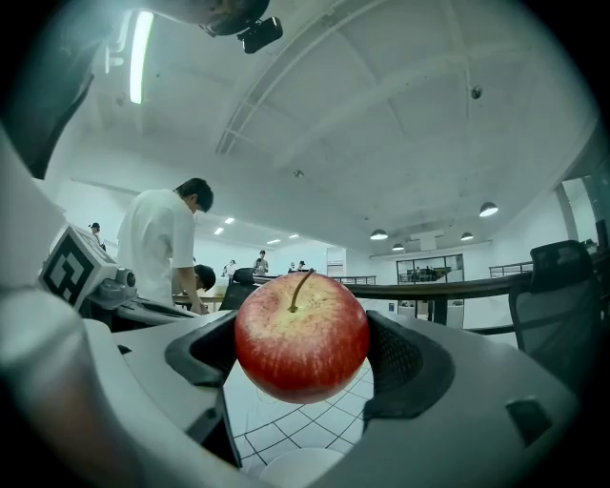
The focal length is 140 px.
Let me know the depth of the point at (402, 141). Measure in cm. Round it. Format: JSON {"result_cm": 225}
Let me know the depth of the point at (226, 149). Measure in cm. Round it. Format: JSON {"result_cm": 245}
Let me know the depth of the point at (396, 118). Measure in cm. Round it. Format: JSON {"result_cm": 185}
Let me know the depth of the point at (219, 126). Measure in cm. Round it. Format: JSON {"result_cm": 193}
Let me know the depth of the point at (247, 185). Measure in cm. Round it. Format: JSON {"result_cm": 293}
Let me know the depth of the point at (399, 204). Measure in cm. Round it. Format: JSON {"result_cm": 412}
